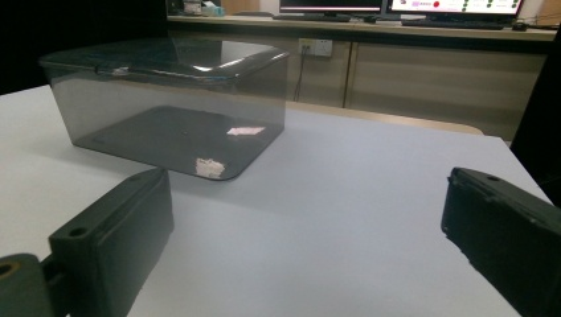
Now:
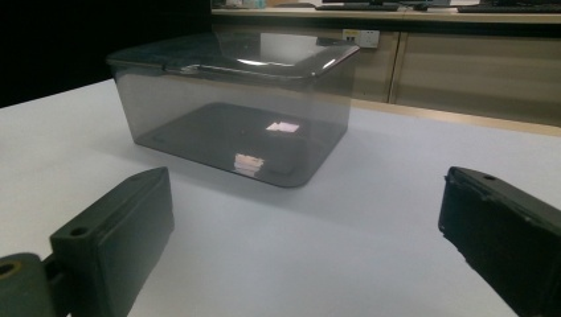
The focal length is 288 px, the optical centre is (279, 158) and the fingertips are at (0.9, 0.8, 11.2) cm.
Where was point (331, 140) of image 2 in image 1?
[266, 138]
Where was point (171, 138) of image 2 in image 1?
[111, 139]
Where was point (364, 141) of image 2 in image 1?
[300, 139]
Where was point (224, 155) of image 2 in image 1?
[161, 153]
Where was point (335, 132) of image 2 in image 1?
[270, 131]
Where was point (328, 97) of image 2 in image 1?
[258, 98]
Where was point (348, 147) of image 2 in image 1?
[284, 144]
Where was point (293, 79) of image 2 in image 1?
[216, 80]
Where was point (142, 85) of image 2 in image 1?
[79, 88]
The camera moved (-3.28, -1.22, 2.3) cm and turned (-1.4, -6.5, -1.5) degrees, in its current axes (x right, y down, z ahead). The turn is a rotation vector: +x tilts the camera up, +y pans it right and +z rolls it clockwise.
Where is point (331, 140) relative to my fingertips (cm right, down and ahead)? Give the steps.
In image 1: (266, 138)
Lens distortion: small
Corrected for the turn = (266, 138) rotated by (1.4, 6.5, 1.5) degrees = (299, 131)
Shift in x = 299 - 331 = -32 px
Pixels from centre = 299 - 279 = 20 px
Depth = (focal length * move right - pixels from centre * move ahead) / shift = (288 * (-3.28) - 20 * 2.3) / (-32) = (-944.64 - 46) / (-32) = -990.64 / (-32) = 31.0 cm
Right of the camera = (x - centre x) * depth / focal length = (331 - 279) * 31.0 / 288 = 5.6 cm
Down from the camera = (y - centre y) * depth / focal length = (140 - 158) * 31.0 / 288 = -1.9 cm
From the fingertips = (right, down, depth) - fingertips = (5.6, -1.9, 31.0) - (0.9, 0.8, 11.2) = (4.7, -2.7, 19.8) cm
Between the fingers? no
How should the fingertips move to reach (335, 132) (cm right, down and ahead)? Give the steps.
In image 1: (270, 131)
Lens distortion: small
Corrected for the turn = (270, 131) rotated by (1.4, 6.5, 1.5) degrees = (304, 124)
Shift in x = 304 - 335 = -31 px
Pixels from centre = 304 - 279 = 25 px
Depth = (focal length * move right - pixels from centre * move ahead) / shift = (288 * (-3.28) - 25 * 2.3) / (-31) = (-944.64 - 57.5) / (-31) = -1002.14 / (-31) = 32.3 cm
Right of the camera = (x - centre x) * depth / focal length = (335 - 279) * 32.3 / 288 = 6.3 cm
Down from the camera = (y - centre y) * depth / focal length = (132 - 158) * 32.3 / 288 = -2.9 cm
From the fingertips = (right, down, depth) - fingertips = (6.3, -2.9, 32.3) - (0.9, 0.8, 11.2) = (5.4, -3.7, 21.1) cm
Between the fingers? no
